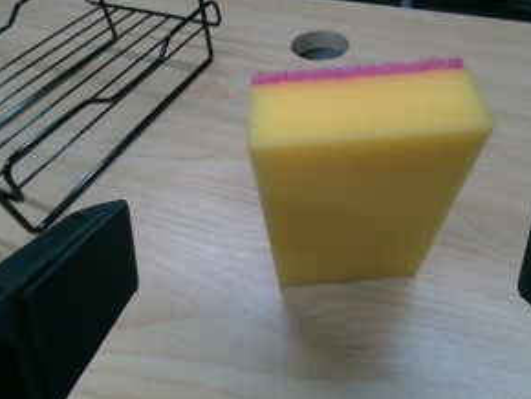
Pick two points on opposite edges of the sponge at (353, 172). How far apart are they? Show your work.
True size ≈ 6.7 cm
Endpoints: (257, 180), (474, 162)
Size in the image = √((474 − 257)² + (180 − 162)²) = 218 px
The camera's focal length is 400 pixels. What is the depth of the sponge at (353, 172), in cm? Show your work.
Depth = focal length × true size ÷ size in the image = 400 × 6.7 ÷ 218 = 12.3 cm
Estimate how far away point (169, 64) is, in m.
0.335
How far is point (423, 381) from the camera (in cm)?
16.9
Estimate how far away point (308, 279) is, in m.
0.194
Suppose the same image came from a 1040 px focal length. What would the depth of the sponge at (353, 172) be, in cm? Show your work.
Depth = focal length × true size ÷ size in the image = 1040 × 6.7 ÷ 218 = 32.0 cm
